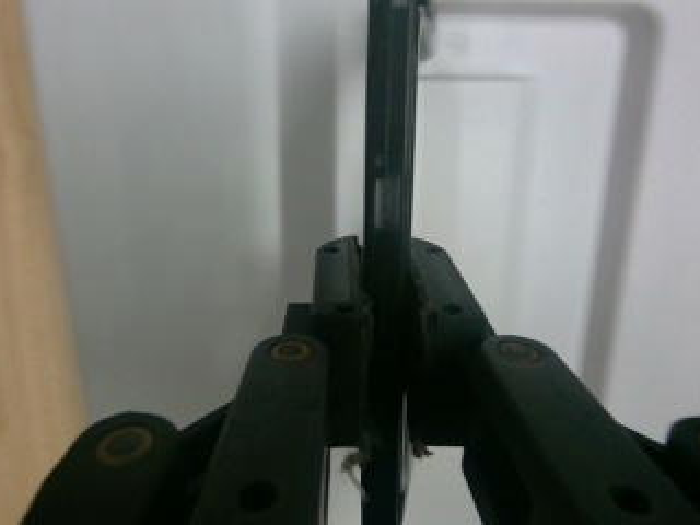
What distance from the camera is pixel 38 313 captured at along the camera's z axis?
0.26 metres

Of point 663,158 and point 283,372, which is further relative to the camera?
point 663,158

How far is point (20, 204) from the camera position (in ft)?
0.78

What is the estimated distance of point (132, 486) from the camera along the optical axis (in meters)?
0.05

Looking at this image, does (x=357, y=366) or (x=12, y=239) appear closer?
(x=357, y=366)

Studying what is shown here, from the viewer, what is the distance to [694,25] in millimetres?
121

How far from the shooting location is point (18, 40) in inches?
8.59

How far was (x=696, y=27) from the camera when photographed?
12.1 centimetres

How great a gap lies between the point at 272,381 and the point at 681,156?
0.425 feet

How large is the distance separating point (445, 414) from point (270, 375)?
1.24 inches

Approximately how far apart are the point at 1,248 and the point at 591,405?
0.28 metres

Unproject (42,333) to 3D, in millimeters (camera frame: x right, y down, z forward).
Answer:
(-175, 40, 260)

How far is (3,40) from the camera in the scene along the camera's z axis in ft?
0.71

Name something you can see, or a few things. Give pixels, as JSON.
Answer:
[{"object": "thin black handle", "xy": [390, 165]}, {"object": "white lid", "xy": [187, 197]}]

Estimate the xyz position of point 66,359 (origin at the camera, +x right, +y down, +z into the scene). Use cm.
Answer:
(-16.4, 5.6, 26.6)

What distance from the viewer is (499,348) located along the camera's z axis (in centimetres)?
7.5
